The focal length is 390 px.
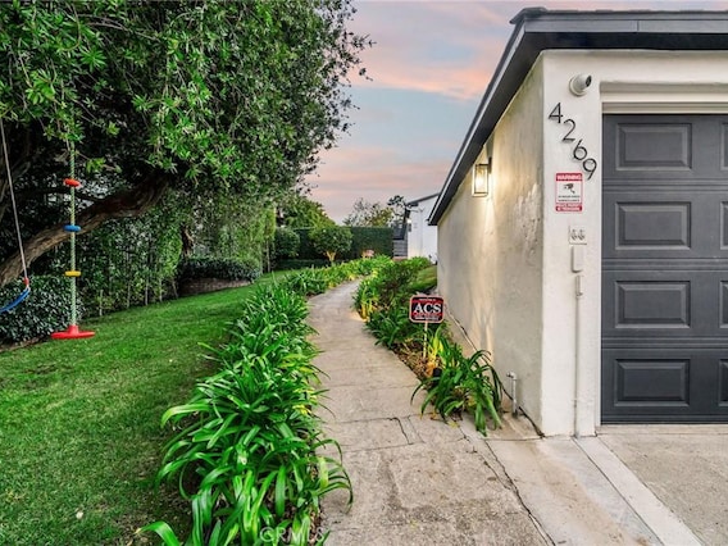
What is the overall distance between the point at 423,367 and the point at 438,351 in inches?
11.4

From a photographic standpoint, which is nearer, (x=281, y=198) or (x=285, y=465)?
(x=285, y=465)

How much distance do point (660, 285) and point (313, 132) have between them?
22.8 ft

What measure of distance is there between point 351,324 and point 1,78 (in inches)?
209

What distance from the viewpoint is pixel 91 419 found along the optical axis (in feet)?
10.8

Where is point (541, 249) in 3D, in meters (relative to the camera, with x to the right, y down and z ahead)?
(1.35, -0.18, 2.88)

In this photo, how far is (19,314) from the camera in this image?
605 cm

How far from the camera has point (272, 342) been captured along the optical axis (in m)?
3.98

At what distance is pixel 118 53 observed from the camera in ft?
14.3

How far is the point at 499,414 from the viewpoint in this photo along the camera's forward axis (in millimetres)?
3277

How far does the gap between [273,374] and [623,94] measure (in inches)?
134

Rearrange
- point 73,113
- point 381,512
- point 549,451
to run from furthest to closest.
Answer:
point 73,113
point 549,451
point 381,512

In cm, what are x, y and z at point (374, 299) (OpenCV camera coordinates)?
(24, 55, 802)

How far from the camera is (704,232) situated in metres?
2.90

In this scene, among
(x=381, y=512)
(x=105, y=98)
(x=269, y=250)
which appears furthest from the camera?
(x=269, y=250)

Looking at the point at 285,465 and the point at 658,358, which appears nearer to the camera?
the point at 285,465

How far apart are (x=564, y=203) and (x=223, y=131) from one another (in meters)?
4.78

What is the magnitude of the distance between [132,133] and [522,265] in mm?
6402

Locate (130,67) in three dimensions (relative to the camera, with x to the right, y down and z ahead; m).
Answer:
(-2.73, -2.41, 4.68)

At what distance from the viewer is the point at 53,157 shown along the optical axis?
723 centimetres

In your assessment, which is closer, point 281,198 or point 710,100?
point 710,100

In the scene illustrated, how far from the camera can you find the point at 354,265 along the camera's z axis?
17101 millimetres

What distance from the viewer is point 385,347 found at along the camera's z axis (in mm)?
5479
